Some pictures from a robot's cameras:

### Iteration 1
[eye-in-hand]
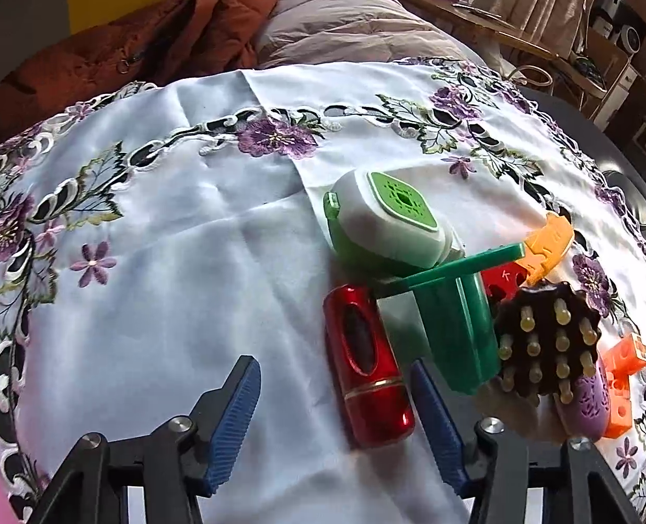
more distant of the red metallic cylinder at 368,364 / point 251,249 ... point 251,249

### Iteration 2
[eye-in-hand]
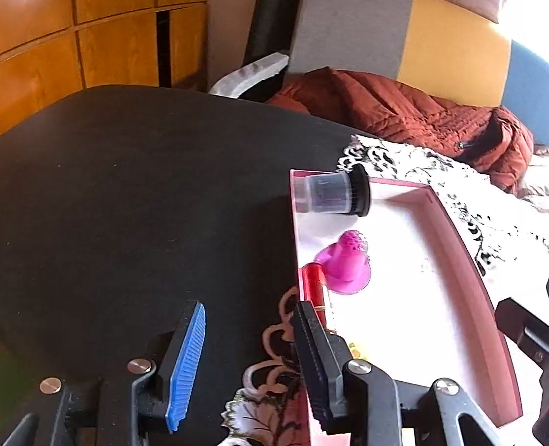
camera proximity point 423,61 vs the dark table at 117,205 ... the dark table at 117,205
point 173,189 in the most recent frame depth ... 14 inches

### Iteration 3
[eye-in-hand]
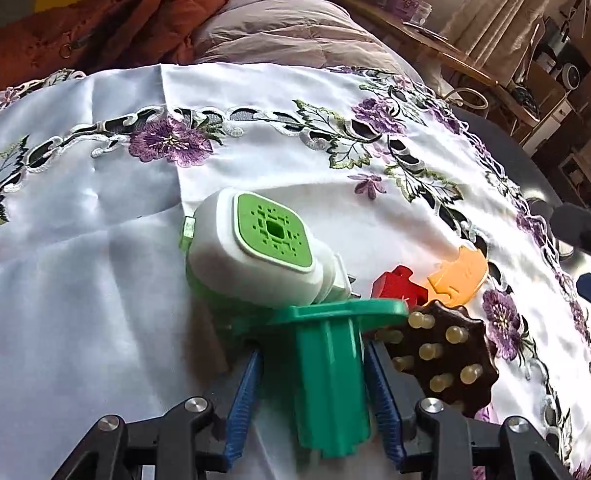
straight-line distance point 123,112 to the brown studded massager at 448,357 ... 10 inches

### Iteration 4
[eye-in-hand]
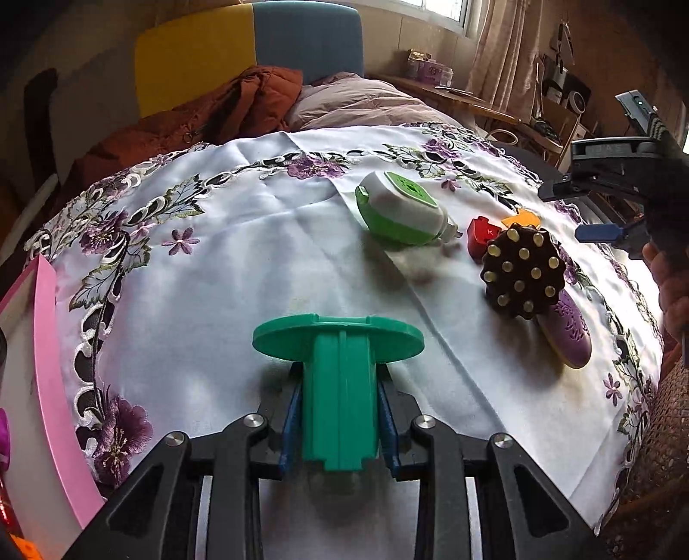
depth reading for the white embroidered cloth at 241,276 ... 6 inches
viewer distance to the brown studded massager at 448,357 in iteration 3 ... 4 inches
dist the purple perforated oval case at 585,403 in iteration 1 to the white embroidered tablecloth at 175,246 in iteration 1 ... 10 inches
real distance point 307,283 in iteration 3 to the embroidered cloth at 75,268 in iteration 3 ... 5 inches
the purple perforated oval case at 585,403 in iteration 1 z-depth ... 5 inches
